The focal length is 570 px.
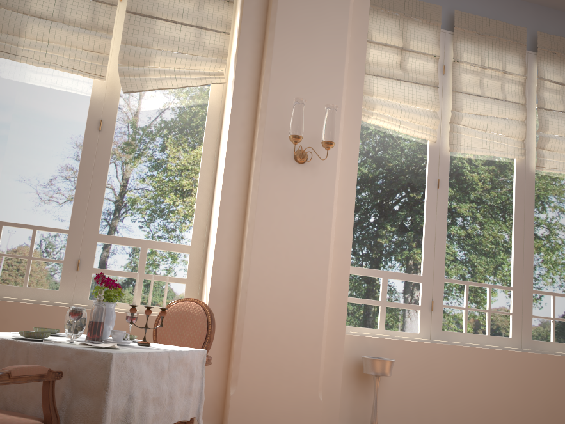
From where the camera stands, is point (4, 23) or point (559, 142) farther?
point (559, 142)

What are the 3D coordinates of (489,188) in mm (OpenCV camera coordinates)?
(1749, -194, 4830)

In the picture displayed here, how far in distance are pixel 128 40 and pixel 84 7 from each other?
0.37 meters

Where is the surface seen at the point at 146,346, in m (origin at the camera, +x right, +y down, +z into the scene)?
(-0.61, 0.60, 2.50)

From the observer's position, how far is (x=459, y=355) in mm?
4328

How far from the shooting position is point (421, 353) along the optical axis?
13.9 feet

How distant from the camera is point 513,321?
184 inches

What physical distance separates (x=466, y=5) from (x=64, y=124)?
11.9 feet

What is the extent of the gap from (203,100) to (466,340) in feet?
9.14

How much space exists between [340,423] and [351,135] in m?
2.06

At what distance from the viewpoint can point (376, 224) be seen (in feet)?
14.7

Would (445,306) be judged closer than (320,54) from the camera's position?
No

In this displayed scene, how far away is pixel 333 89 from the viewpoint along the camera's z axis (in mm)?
3992

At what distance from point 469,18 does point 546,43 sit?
2.60 feet

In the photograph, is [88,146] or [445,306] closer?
[88,146]

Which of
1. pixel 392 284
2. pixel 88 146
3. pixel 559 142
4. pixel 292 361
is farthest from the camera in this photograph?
pixel 559 142

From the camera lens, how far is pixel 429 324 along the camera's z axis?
446 centimetres

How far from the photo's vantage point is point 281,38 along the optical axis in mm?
3941

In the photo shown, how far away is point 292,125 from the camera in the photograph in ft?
11.8

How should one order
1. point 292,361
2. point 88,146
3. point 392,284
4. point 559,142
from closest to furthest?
1. point 292,361
2. point 88,146
3. point 392,284
4. point 559,142

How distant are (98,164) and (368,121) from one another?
2098 millimetres

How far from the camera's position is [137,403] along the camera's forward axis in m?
2.10

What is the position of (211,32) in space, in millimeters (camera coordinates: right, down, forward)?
(-517, -1302, 4132)
